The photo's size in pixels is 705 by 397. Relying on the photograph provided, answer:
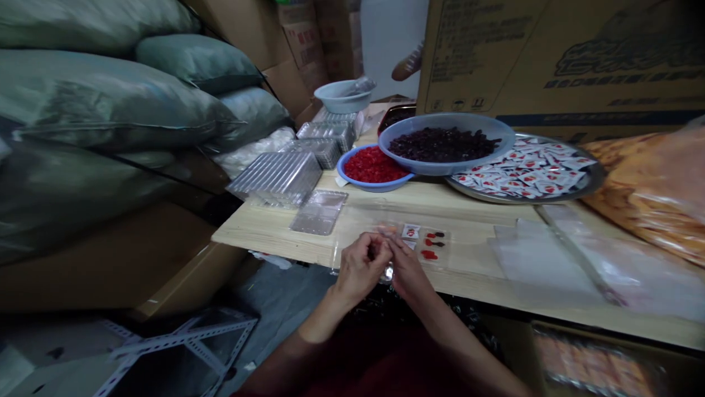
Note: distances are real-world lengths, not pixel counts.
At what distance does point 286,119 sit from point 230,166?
475mm

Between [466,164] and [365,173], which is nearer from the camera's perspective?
[466,164]

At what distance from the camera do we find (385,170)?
527 mm

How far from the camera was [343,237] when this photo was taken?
1.544 ft

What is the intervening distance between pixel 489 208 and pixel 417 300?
39.4 centimetres

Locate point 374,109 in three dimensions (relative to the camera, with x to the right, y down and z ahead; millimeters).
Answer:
(125, -673, 997)

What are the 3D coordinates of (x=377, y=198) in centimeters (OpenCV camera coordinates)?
(8.1, 0.1, 55.8)

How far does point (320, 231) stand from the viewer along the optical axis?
499 mm

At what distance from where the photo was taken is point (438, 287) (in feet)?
1.17

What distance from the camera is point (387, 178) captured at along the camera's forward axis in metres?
0.52

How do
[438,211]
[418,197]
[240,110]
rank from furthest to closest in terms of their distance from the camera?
[240,110] > [418,197] > [438,211]

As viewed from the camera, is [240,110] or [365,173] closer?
[365,173]

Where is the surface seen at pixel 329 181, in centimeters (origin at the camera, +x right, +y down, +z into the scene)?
(-8.5, -8.4, 64.4)

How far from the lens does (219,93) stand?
0.67 m

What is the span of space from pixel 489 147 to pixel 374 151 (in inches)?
12.04

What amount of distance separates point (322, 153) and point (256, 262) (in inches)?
41.76

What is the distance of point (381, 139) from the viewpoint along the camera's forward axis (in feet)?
1.59

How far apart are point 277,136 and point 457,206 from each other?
0.96m

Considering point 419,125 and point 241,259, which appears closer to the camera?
point 419,125

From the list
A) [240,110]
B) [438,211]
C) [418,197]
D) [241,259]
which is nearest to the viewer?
[438,211]

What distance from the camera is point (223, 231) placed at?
549 millimetres

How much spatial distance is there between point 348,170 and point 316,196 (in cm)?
15.7

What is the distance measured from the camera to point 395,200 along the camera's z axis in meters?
0.55
